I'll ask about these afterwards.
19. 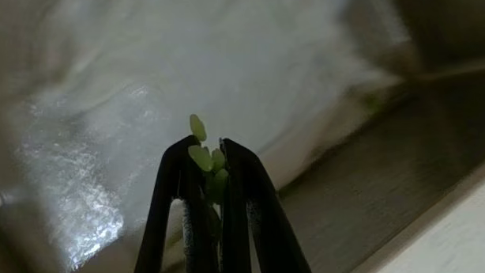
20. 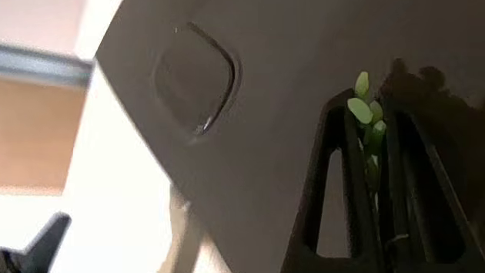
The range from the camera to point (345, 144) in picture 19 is 57.2 centimeters.
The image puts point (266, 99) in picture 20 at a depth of 19.7 centimeters.
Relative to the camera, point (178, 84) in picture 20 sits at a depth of 23.7 centimeters.
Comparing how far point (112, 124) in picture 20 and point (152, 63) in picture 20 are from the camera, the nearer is point (152, 63) in picture 20.
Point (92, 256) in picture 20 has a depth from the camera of 107.7 centimeters.
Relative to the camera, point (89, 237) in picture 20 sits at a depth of 110.6 centimeters.
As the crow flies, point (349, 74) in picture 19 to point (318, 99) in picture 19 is 4.9 centimeters.
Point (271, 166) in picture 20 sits 19.2 centimeters from the camera.
